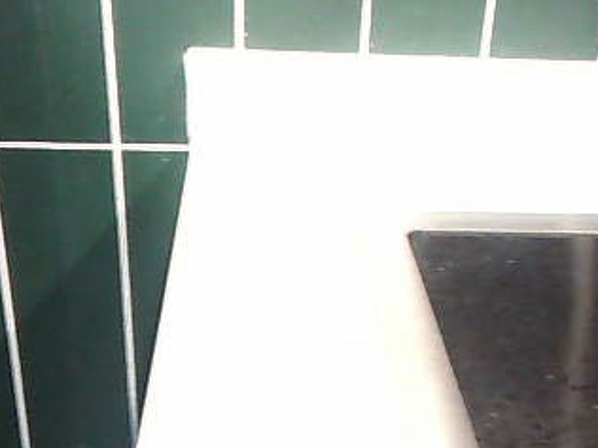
Would you say the spot at pixel [422, 140] or the spot at pixel [86, 414] is farther from the camera? Answer in a sentence.
Between the spot at pixel [422, 140] and the spot at pixel [86, 414], the more distant from the lens is the spot at pixel [86, 414].
Guess how far the spot at pixel [597, 125] is from the lens. (Unit: cm) Answer in a sentence.
In this image, the depth of the spot at pixel [597, 125] is roughly 55.2 centimetres.
what depth is the spot at pixel [517, 155] at
(Unit: cm) Answer in a sentence.
Along the camera's viewing axis, the spot at pixel [517, 155] is 54.4 centimetres out.
From where this photo was taken, how far away is the spot at pixel [21, 331] (cm)? Answer in a sentence.
The spot at pixel [21, 331] sits 60.4 centimetres from the camera.
